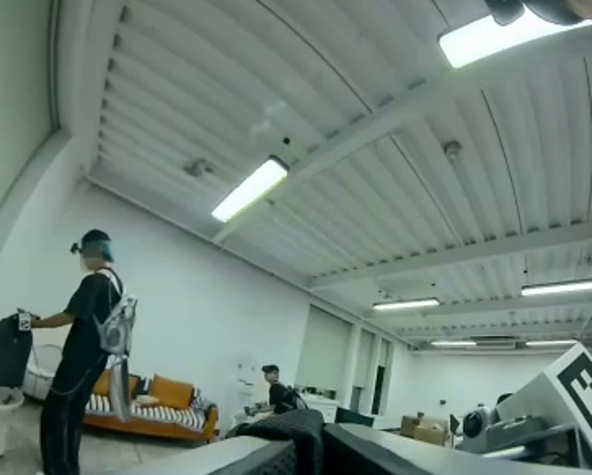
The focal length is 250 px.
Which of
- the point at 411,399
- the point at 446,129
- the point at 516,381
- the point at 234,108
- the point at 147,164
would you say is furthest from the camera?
the point at 411,399

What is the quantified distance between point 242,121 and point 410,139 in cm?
135.6

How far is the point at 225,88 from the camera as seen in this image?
6.053ft

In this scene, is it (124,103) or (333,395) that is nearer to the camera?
(124,103)

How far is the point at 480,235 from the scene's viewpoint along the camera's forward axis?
94.34 inches

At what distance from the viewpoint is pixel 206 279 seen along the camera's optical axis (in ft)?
11.46

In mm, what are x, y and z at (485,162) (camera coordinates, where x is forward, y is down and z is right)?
(1726, -694, 1500)

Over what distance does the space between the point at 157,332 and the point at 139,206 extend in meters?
1.72

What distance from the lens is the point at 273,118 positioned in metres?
2.00

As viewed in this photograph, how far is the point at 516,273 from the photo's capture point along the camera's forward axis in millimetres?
2683

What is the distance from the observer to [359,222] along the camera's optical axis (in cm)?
285.4

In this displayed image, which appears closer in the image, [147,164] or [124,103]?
[124,103]

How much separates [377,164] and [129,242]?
307.7 cm

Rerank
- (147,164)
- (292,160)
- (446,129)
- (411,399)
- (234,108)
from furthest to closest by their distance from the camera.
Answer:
1. (411,399)
2. (147,164)
3. (292,160)
4. (234,108)
5. (446,129)

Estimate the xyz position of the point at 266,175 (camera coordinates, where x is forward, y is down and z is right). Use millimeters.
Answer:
(2015, -498, -233)

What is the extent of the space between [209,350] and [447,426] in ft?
16.70

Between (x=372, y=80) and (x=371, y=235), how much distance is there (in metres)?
1.82

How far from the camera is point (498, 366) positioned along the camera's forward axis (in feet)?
12.64

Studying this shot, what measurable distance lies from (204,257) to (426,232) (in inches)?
118.74

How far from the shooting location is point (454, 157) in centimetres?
173.0

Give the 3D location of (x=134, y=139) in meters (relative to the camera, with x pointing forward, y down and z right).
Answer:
(2.439, -1.112, -1.697)

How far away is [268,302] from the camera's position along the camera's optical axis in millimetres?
4007

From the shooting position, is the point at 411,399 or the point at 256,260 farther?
the point at 411,399
